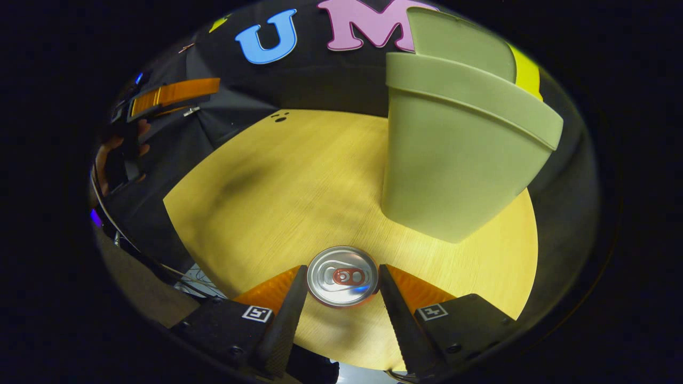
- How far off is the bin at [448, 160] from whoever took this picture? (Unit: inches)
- The bin at [448, 160] sits about 5.4 in away.
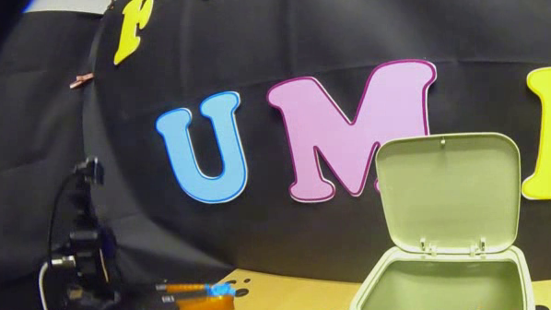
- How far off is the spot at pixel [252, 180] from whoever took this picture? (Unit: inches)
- The spot at pixel [252, 180] sits about 28.0 in away.
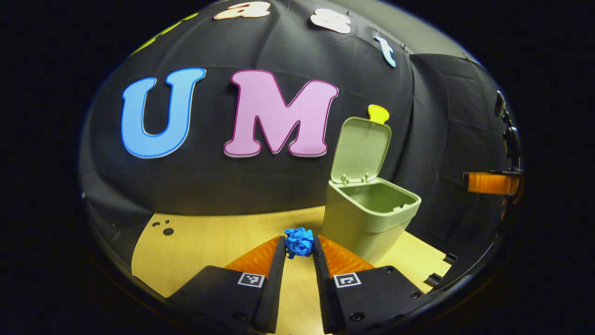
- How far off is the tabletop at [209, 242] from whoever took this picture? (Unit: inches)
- The tabletop at [209, 242] sits about 15.0 in away.
